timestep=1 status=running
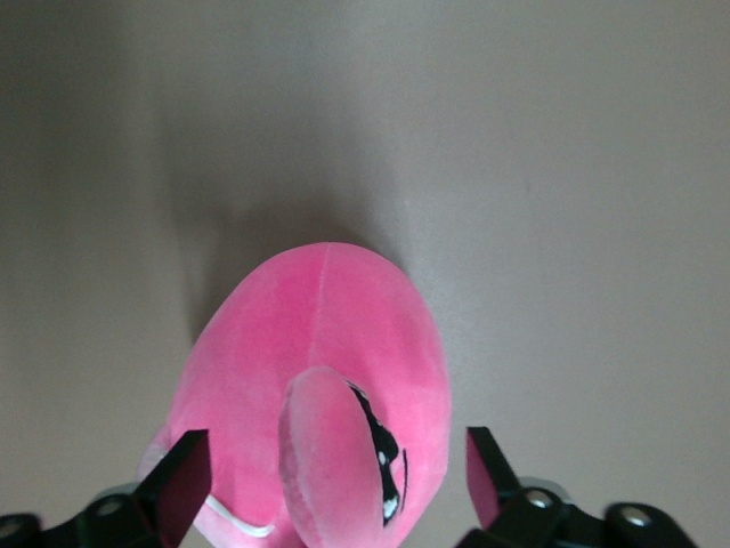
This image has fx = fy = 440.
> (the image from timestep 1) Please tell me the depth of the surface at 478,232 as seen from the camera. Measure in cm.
About 31.3 cm.
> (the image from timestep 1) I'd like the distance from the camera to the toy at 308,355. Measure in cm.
About 18.4 cm.
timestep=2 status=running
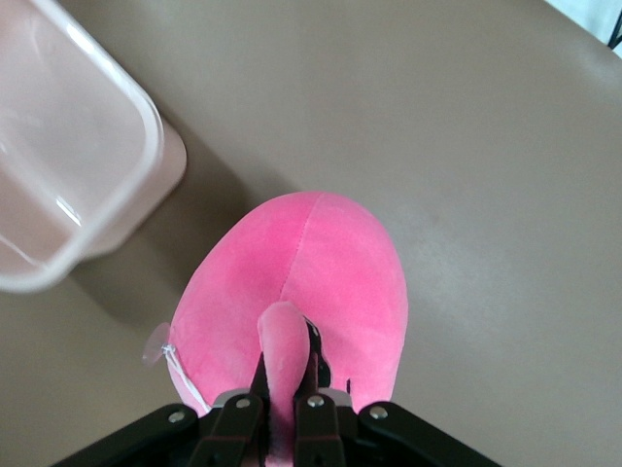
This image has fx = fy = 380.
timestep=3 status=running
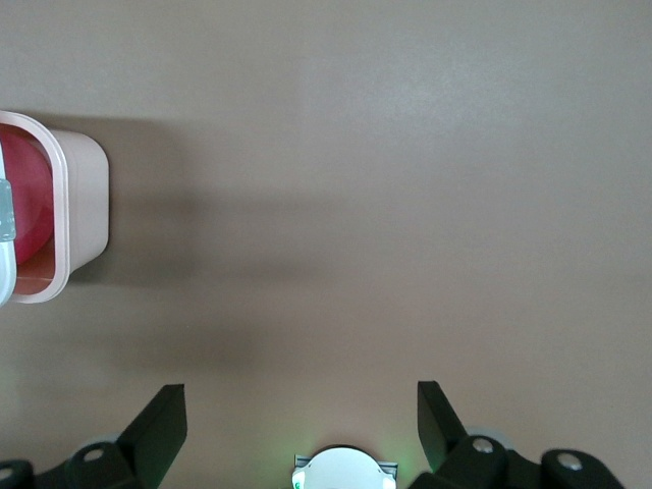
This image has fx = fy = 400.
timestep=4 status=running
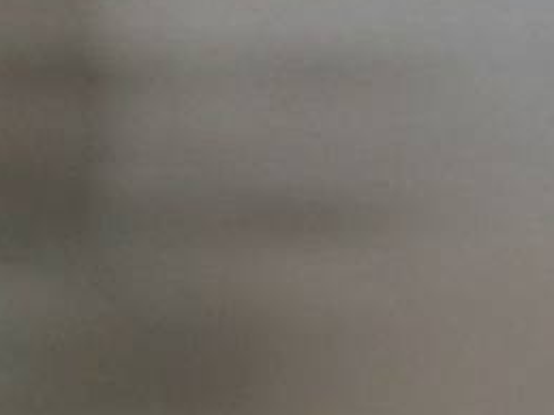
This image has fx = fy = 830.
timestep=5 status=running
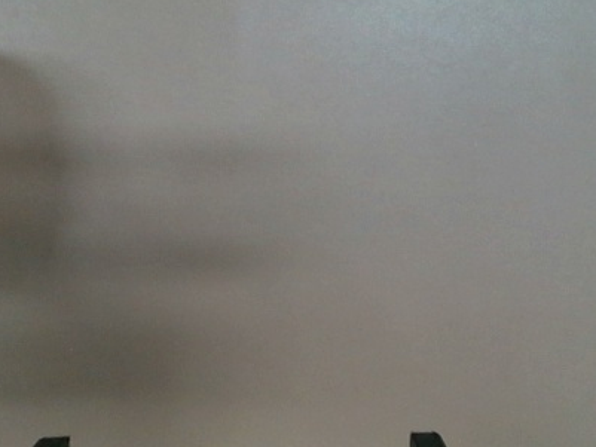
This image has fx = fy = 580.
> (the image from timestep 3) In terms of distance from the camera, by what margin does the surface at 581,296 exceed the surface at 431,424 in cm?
About 47.1 cm.
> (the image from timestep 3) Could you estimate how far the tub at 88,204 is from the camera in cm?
About 53.4 cm.
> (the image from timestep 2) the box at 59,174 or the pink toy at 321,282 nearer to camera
The pink toy.
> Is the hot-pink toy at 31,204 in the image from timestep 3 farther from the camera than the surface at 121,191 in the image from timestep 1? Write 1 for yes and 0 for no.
1
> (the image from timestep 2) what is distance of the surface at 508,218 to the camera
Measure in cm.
About 46.5 cm.
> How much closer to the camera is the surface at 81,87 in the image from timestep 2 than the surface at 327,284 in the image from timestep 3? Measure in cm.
14.1 cm.
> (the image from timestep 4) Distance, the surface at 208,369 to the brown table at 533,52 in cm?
About 35.0 cm.
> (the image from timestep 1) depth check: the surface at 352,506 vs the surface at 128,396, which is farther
The surface at 128,396.
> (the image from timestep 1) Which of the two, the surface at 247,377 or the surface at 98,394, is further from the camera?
The surface at 98,394.
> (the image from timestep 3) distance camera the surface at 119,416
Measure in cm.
About 72.0 cm.
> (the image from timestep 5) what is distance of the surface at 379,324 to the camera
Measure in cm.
About 61.9 cm.
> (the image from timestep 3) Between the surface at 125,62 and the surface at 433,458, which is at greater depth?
The surface at 125,62.
